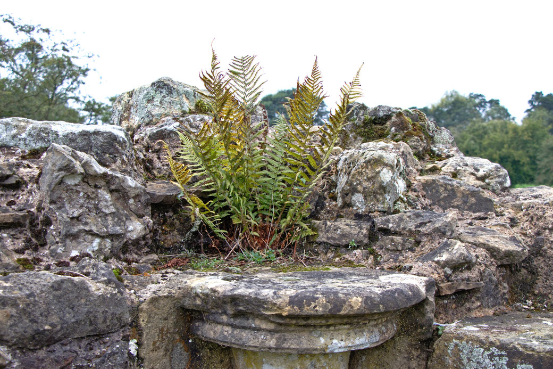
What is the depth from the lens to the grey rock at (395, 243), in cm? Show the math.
Opposite edges: (378, 242), (414, 245)
True size parallel to the image plane ≈ 22.9 cm
Size in pixels = √((414 - 378)² + (245 - 242)²) = 36 px
Focal length ≈ 400 px
Depth = focal length · true size / size in pixels = 400 · 22.9 / 36 = 254.4 cm
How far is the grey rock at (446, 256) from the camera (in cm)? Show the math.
Opposite edges: (416, 258), (475, 263)
True size parallel to the image plane ≈ 32.6 cm
Size in pixels = √((475 - 416)² + (263 - 258)²) = 59 px
Depth = focal length · true size / size in pixels = 400 · 32.6 / 59 = 221.0 cm
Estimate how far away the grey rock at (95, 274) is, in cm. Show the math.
Opposite edges: (70, 266), (124, 291)
True size parallel to the image plane ≈ 26.3 cm
Size in pixels = √((124 - 70)² + (291 - 266)²) = 60 px
Depth = focal length · true size / size in pixels = 400 · 26.3 / 60 = 175.3 cm
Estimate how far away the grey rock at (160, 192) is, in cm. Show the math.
Opposite edges: (146, 190), (180, 190)
True size parallel to the image plane ≈ 22.7 cm
Size in pixels = 180 - 146 = 34 px
Depth = focal length · true size / size in pixels = 400 · 22.7 / 34 = 267.1 cm
